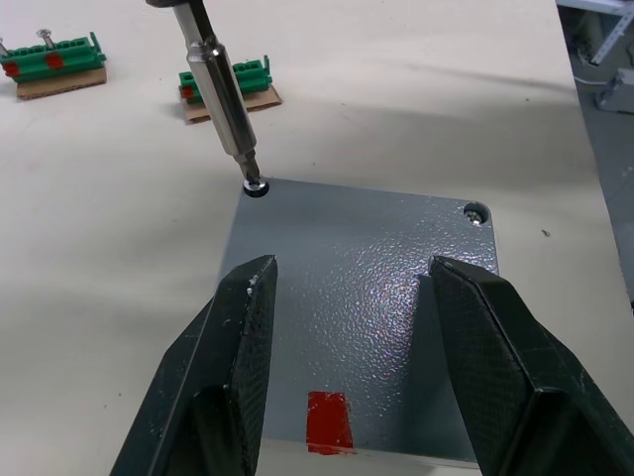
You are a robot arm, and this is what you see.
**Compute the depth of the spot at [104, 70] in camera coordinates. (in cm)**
Somewhere near 21.5 cm.

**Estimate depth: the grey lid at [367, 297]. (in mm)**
The depth is 97 mm.

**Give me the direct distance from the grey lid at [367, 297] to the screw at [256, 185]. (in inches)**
Estimated: 1.8 in.

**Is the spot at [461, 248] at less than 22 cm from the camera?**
yes

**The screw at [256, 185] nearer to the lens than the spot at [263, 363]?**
no

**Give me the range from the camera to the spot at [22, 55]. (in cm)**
It's about 19.6 cm away.

